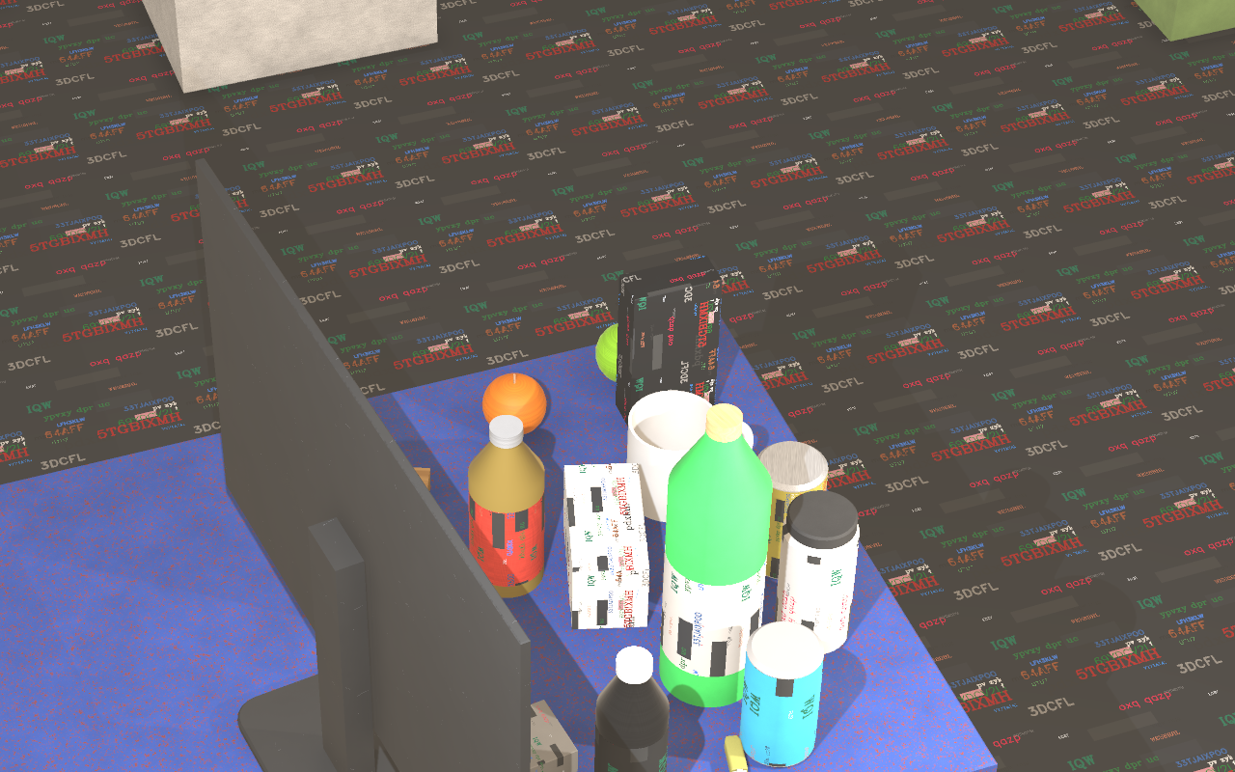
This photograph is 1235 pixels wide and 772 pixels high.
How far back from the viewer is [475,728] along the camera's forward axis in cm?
214.6

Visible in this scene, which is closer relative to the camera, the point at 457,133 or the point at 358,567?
the point at 358,567

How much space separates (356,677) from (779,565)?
0.47 metres

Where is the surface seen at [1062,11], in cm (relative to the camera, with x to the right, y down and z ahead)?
(77.2, -65.0, 498.2)

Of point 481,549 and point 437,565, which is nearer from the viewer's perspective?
point 437,565

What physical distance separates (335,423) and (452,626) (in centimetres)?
21.4

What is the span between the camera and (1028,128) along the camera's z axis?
4.73m

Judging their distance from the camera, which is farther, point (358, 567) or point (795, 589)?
point (795, 589)

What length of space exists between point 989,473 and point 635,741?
184.8cm

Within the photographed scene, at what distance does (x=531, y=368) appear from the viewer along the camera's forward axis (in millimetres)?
2870

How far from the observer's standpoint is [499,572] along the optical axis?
2.61 m

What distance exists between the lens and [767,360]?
4290mm

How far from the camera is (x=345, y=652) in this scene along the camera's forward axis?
7.662ft

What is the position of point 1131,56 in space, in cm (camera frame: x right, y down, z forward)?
(87.3, -56.0, 488.7)

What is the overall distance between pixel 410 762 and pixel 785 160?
2.44 metres

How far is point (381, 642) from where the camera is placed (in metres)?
2.31

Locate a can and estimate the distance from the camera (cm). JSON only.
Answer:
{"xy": [781, 693], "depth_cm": 242.4}

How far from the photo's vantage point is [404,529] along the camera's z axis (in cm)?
215.4
